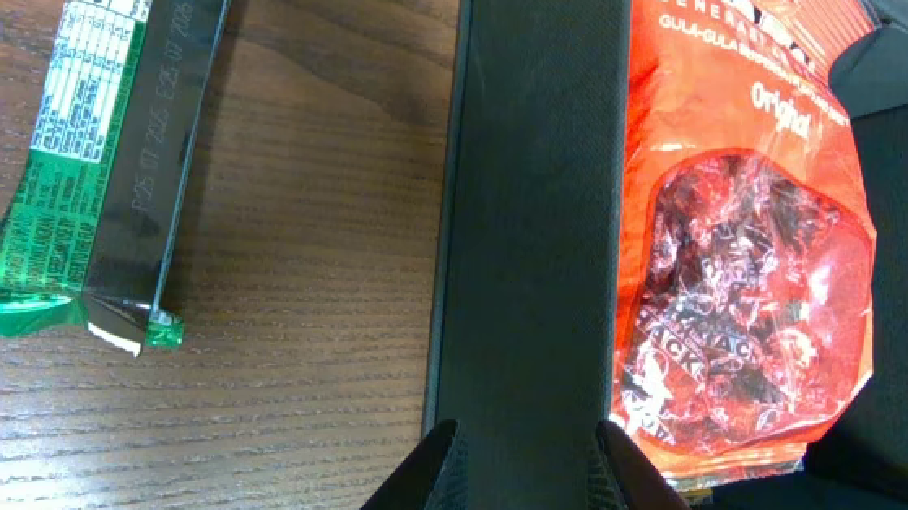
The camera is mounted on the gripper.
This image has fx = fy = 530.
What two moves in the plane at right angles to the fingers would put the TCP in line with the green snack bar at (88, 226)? 9.1 centimeters to the left, 3.0 centimeters up.
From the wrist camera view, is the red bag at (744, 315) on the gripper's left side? No.
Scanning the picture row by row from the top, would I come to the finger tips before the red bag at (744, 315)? No.
